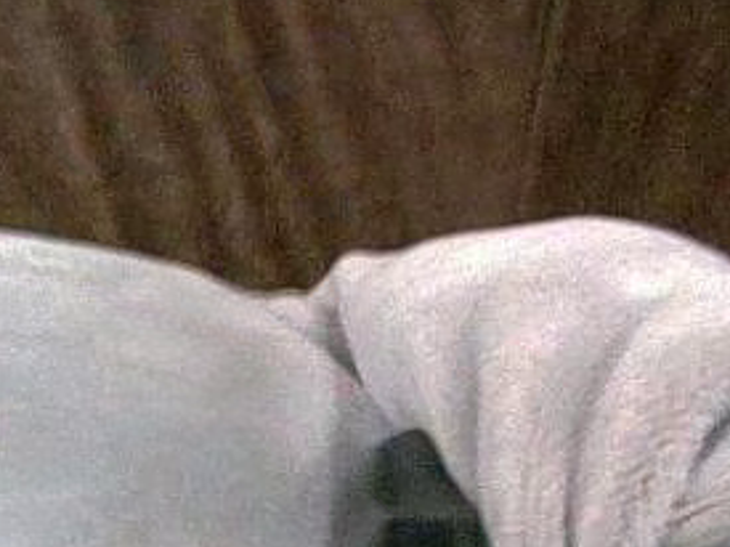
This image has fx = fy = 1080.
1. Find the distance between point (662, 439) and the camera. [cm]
around 6.7 cm
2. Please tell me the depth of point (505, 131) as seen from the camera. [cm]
around 45.6 cm
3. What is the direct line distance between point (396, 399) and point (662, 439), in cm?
around 3.5 cm
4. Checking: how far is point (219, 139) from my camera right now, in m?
around 0.465 m
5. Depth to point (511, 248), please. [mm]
around 92 mm
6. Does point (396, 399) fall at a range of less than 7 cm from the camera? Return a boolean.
false
